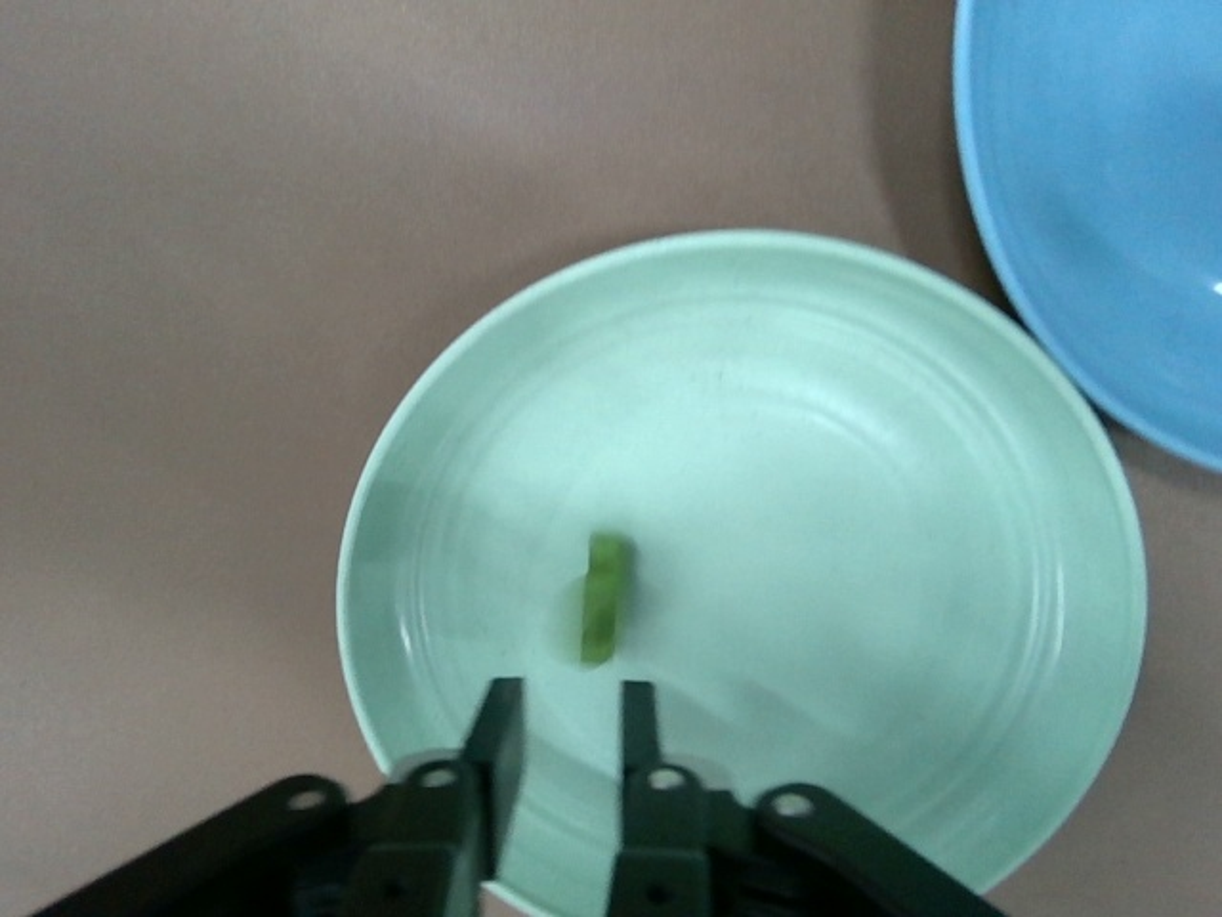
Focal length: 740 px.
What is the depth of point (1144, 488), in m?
0.194
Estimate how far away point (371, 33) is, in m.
0.179
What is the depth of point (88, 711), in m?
0.235
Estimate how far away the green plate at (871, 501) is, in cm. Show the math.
True size ≈ 19.4 cm
Edges: (338, 593), (1139, 542)
Apparent size = √((1139 - 338)² + (593 - 542)²) = 803 px
Distance from the camera = focal length × true size / apparent size = 740 × 19.4 / 803 = 17.9 cm
